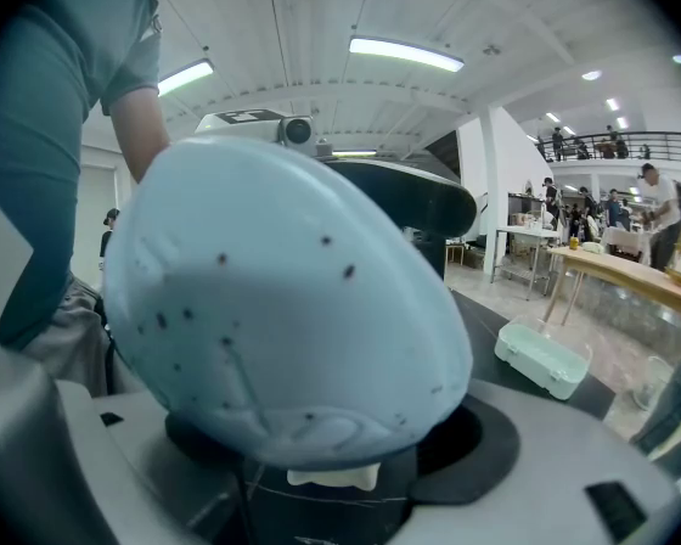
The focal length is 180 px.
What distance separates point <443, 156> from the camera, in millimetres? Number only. 4003
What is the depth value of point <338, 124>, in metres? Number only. 3.116
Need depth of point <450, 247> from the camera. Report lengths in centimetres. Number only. 320.7
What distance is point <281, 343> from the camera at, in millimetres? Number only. 84
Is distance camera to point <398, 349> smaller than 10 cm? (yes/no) Yes.
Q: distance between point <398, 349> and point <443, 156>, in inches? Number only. 224.1
